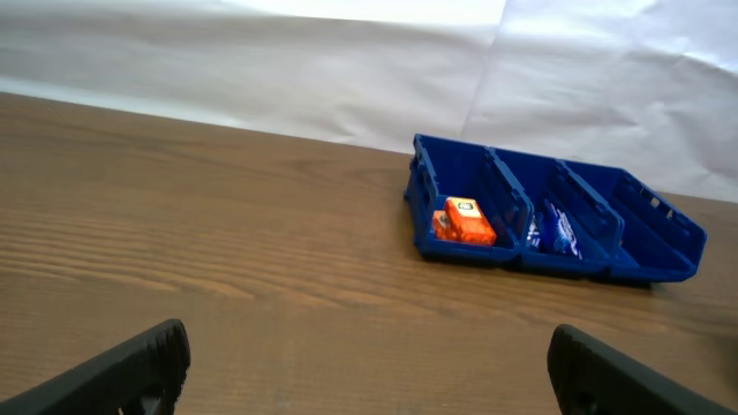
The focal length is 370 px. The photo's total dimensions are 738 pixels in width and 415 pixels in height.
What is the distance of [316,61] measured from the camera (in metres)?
0.536

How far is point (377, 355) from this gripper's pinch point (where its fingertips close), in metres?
0.207

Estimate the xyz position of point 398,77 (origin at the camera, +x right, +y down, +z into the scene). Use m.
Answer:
(0.055, -0.192, 0.547)

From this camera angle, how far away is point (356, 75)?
54.6 centimetres

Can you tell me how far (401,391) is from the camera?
26.6cm

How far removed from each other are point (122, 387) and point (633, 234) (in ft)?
1.778

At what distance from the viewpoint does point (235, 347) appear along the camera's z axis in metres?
0.272

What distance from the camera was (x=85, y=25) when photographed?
1.676 ft

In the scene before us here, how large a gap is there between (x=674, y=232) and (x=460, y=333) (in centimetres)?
28.6

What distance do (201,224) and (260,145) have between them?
0.206m

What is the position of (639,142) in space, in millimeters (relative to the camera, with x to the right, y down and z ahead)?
(463, -110, 616)

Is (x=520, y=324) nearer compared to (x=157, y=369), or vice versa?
(x=157, y=369)

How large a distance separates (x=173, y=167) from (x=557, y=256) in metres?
0.455

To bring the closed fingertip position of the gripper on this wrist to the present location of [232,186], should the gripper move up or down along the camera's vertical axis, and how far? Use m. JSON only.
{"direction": "up", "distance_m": 0.063}

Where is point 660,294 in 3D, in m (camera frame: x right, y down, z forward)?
(0.336, 0.097, 0.416)

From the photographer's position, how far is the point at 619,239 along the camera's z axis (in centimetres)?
37.7

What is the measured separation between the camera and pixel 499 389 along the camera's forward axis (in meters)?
0.281

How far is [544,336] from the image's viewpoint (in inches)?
13.16

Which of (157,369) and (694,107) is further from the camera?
(694,107)

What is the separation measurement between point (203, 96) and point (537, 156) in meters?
0.486

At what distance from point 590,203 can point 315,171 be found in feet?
1.113

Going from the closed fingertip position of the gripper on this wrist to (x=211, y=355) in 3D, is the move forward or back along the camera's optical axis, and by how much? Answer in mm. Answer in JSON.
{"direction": "forward", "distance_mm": 167}

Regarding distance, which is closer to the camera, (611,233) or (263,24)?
(611,233)

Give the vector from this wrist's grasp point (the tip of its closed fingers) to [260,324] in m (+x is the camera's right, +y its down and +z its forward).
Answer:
(-0.080, 0.055, 0.197)

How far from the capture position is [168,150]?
1.634ft

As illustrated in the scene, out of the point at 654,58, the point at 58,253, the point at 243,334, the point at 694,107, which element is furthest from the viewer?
the point at 694,107

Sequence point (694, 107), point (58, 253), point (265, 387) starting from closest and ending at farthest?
point (265, 387), point (58, 253), point (694, 107)
